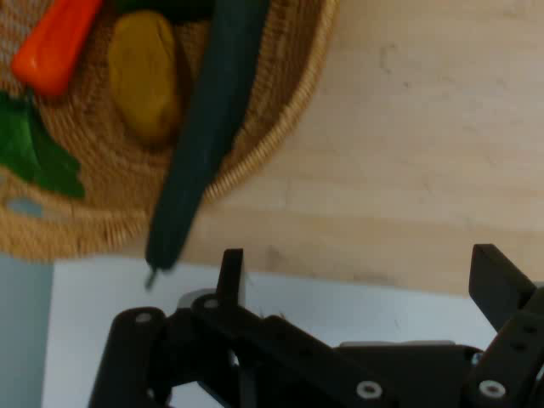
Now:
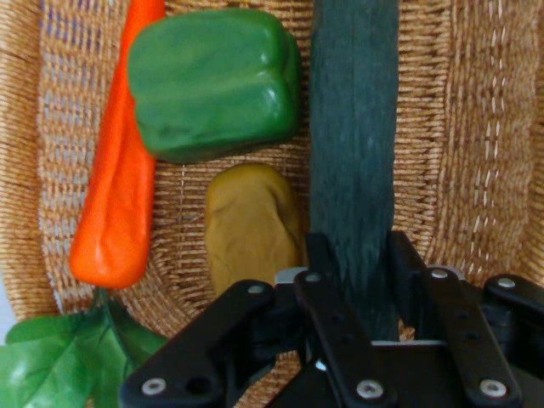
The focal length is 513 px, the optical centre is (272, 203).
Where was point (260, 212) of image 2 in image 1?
[150, 38]
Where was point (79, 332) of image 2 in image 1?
[2, 107]
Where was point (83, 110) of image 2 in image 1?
out of view
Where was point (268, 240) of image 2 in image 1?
[151, 56]
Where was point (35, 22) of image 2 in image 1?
out of view
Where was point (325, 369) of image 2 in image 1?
on the gripper
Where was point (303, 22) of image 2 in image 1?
out of view
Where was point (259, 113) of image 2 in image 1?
out of view
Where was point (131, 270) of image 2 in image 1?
[51, 72]
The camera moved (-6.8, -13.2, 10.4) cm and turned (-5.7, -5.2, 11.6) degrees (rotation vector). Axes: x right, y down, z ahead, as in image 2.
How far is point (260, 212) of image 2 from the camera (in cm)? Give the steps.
Match in image 1: (150, 38)
Lens distortion: small
Corrected for the turn = (150, 38) rotated by (5.7, 5.2, -11.6) degrees = (159, 8)
Disparity in y = 8 - 212 = -204 px
Pixels from centre = 8 - 203 = -195 px
Depth = (focal length · move down - pixels from centre · move ahead) / disparity = (513 · (-13.2) - (-195) · 10.4) / (-204) = (-6771.6 - (-2028)) / (-204) = -4743.6 / (-204) = 23.3 cm
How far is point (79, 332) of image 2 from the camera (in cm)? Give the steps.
Match in image 1: (2, 107)
Lens distortion: small
Corrected for the turn = (2, 107) rotated by (5.7, 5.2, -11.6) degrees = (36, 110)
Disparity in y = 110 - 332 = -222 px
Pixels from centre = 110 - 203 = -93 px
Depth = (focal length · move down - pixels from centre · move ahead) / disparity = (513 · (-13.2) - (-93) · 10.4) / (-222) = (-6771.6 - (-967.2)) / (-222) = -5804.4 / (-222) = 26.1 cm
